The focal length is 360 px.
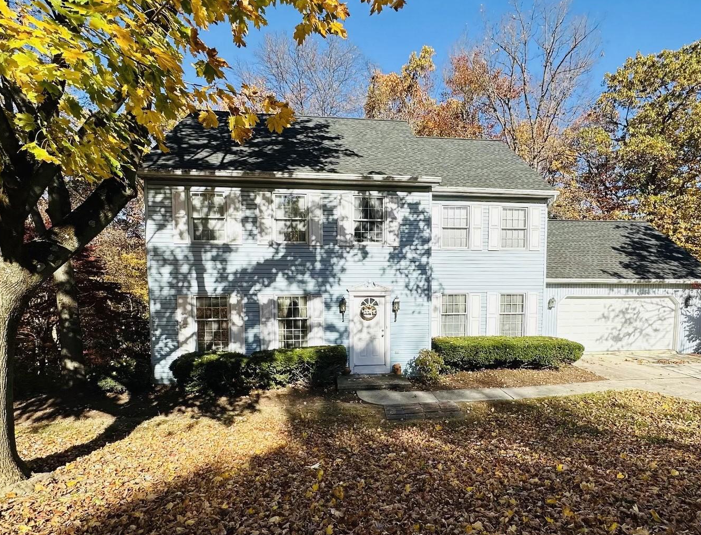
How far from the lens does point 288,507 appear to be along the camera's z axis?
4.39 metres

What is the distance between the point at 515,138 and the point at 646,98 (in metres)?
6.58

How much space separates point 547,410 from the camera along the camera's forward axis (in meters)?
7.86

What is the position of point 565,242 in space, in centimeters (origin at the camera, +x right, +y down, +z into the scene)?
(866, -104, 1429)

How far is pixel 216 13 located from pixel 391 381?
354 inches

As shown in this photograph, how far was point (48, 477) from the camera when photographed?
4.88 meters

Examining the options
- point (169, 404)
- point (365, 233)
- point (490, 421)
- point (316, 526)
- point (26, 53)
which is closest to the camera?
point (26, 53)

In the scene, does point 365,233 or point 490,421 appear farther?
point 365,233

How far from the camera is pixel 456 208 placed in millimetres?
11454

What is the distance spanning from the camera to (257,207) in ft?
32.8

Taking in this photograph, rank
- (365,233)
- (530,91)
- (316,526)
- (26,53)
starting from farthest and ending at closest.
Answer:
1. (530,91)
2. (365,233)
3. (316,526)
4. (26,53)

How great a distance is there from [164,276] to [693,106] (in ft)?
79.8

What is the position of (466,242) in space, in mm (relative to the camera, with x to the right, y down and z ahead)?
(3751, -831, 11567)

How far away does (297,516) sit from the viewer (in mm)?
4194

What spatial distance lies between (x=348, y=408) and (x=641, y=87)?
2272 cm

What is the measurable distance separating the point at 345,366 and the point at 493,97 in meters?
20.2

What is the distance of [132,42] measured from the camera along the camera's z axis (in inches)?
112

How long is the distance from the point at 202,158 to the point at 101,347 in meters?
6.60

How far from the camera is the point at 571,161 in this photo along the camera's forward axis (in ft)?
69.4

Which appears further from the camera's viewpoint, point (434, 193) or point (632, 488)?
point (434, 193)

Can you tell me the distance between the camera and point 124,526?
4.02m

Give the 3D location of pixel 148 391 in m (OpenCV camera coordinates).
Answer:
(-5.25, 3.20, 9.73)

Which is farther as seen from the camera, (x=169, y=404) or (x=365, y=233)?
(x=365, y=233)
